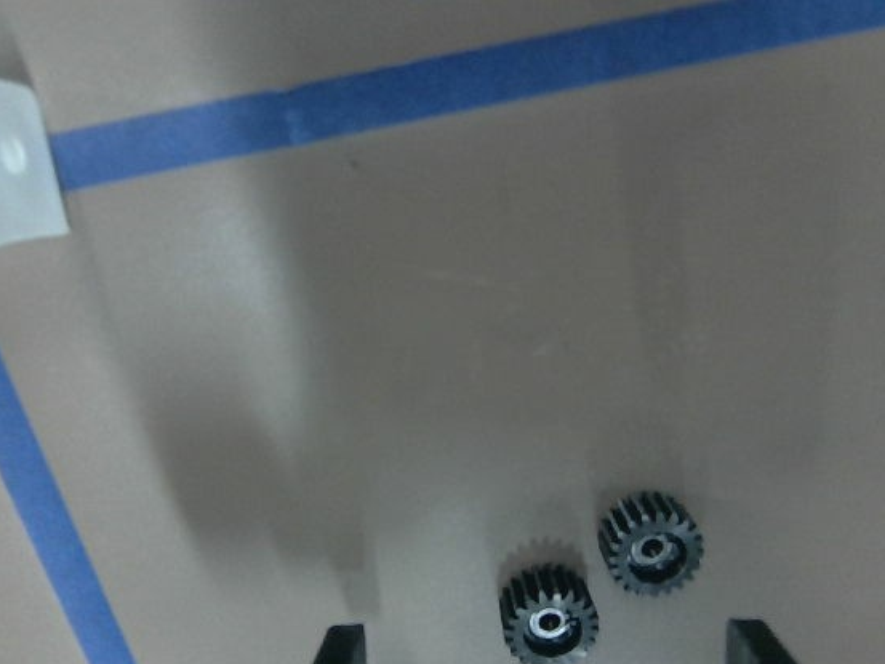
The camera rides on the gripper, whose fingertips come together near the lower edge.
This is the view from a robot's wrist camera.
<question>Is the bearing gear at <650, 541> positioned less than 60 mm from the arm's fingertips? Yes or no?</question>
<answer>Yes.</answer>
